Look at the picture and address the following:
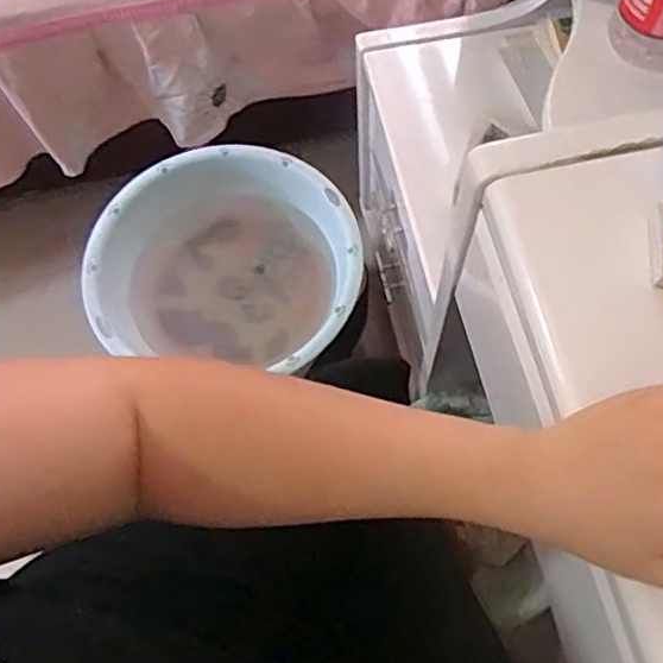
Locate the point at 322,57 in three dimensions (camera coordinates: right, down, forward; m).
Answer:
(-0.010, -0.389, 0.964)

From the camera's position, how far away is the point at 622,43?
0.55 metres

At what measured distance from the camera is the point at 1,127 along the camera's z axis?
0.92 metres

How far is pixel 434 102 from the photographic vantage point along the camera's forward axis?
83.3 cm

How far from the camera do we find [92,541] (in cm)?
71.6

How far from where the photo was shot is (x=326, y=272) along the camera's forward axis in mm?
889

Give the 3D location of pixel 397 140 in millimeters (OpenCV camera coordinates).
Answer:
(86, -242, 857)

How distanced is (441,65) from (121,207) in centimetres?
41.5

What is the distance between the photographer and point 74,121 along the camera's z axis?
95.5cm

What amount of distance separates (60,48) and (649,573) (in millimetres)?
847

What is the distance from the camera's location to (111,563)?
712mm

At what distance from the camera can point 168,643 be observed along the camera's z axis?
0.70 meters

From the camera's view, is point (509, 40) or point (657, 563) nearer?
point (657, 563)

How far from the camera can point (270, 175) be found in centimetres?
85.6

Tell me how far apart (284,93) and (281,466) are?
777mm

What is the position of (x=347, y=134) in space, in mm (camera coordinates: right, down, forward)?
(29, -318, 1100)

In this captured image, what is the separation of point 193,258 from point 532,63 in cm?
47.1

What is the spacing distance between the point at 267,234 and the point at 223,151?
0.12 meters

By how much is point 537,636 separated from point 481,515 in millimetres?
522
